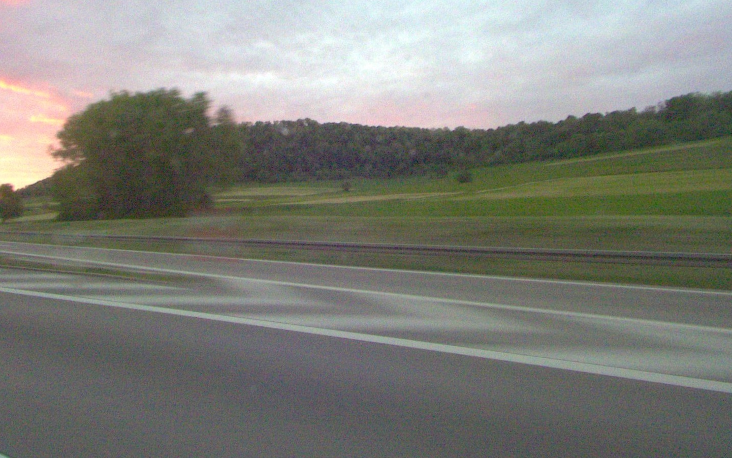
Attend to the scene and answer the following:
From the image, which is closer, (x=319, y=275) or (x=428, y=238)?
(x=319, y=275)

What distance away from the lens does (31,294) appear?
32.0 feet

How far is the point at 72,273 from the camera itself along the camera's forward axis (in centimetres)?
1297

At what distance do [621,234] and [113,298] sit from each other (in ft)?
51.9

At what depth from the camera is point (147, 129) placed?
2637 inches

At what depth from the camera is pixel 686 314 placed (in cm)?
830

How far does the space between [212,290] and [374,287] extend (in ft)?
11.7

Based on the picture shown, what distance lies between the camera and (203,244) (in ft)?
36.1

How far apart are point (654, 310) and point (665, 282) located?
183 inches

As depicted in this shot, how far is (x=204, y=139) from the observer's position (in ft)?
238

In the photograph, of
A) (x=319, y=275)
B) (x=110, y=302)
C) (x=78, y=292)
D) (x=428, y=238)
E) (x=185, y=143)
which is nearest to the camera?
(x=110, y=302)

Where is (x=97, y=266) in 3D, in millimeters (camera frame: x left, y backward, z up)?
(9055, -16207, -1205)

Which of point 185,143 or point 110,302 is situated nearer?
point 110,302

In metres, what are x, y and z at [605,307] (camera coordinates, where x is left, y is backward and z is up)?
(-4.10, -9.00, -1.28)

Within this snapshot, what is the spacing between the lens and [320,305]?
8687 millimetres

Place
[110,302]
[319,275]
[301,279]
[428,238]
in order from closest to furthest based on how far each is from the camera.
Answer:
[110,302]
[301,279]
[319,275]
[428,238]

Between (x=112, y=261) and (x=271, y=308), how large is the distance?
476 inches

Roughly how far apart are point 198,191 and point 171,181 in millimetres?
5827

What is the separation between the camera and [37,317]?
732 cm

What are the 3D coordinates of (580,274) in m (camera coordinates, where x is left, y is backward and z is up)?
(-6.69, -16.33, -1.35)

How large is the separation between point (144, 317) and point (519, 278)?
10.00m

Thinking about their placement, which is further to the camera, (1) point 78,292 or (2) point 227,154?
(2) point 227,154

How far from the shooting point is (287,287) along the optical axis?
1109 centimetres
